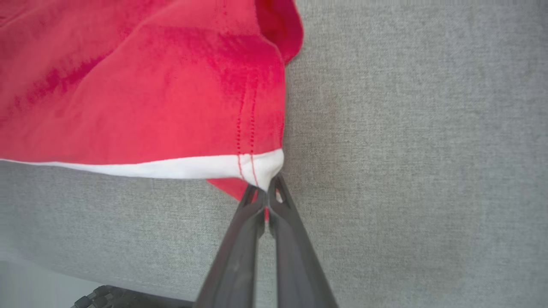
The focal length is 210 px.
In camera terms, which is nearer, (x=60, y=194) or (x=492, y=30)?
(x=492, y=30)

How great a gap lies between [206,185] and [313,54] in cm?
9.5

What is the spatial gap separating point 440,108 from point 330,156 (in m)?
0.06

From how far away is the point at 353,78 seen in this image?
0.354ft

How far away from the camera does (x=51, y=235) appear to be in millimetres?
149

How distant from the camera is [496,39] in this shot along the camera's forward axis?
9.8 cm

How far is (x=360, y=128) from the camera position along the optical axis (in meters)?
0.11

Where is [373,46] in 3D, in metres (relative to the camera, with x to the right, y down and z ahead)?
(0.052, -0.055, 0.107)

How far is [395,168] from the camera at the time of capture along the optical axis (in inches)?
4.07

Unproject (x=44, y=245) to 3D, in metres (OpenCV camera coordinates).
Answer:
(-0.176, 0.071, 0.151)

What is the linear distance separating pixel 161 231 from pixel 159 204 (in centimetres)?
1.7

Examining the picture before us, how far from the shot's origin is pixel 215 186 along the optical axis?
11.9 cm

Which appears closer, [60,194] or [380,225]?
[380,225]

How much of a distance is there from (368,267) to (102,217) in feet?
0.55

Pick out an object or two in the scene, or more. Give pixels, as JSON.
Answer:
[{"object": "white hem", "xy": [192, 167]}]

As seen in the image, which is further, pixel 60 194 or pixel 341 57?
pixel 60 194

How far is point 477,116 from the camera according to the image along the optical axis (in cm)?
9.7

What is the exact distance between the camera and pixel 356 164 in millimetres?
107
